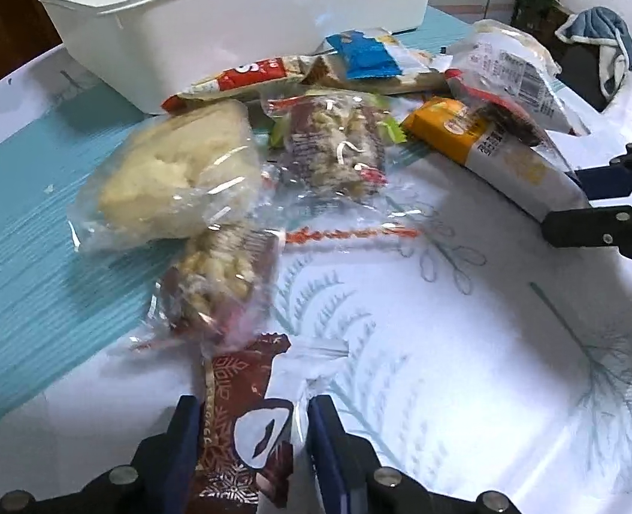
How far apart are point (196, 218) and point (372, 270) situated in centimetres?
7.4

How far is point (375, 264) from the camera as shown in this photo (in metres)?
0.15

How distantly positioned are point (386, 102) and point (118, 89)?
0.598 feet

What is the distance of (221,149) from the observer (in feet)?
0.44

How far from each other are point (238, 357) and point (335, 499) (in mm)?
58

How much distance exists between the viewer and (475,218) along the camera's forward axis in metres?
0.17

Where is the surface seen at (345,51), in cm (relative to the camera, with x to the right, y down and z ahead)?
(2.5, -13.5, 21.5)

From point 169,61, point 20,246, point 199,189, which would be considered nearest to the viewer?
point 199,189

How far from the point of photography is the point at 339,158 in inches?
5.97

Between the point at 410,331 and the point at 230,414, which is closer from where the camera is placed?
the point at 230,414

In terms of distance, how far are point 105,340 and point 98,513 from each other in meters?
0.09

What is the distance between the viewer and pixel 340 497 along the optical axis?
0.223 feet

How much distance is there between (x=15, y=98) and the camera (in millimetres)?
246

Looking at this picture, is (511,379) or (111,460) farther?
(511,379)

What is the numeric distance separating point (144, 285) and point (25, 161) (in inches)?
6.17

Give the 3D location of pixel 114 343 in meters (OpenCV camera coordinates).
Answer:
(-0.079, 0.033, 0.127)

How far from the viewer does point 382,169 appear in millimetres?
164

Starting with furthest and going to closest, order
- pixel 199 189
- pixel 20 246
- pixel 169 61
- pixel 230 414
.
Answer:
1. pixel 169 61
2. pixel 20 246
3. pixel 199 189
4. pixel 230 414

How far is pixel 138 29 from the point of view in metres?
0.15

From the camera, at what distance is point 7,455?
0.308 feet

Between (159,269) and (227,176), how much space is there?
2.07 inches

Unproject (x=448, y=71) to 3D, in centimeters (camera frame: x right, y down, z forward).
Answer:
(8.9, -12.0, 20.5)

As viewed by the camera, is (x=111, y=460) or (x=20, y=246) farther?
(x=20, y=246)
